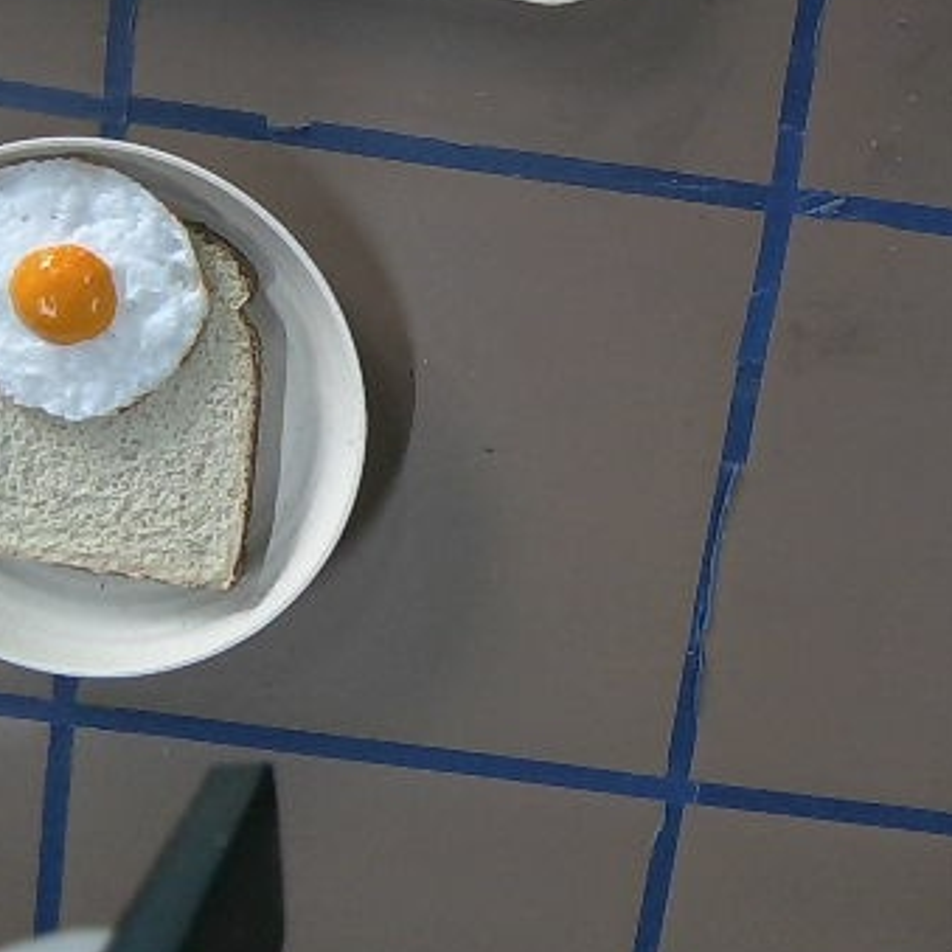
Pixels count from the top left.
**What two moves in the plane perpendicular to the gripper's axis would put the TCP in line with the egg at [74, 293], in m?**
0.184 m to the left / 0.039 m up.

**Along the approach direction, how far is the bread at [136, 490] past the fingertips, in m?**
0.316 m.

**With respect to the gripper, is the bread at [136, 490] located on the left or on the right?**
Left.

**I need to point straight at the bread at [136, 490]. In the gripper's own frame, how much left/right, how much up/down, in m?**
0.173 m to the left / 0.036 m down.

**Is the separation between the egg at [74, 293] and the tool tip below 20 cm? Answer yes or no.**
No.

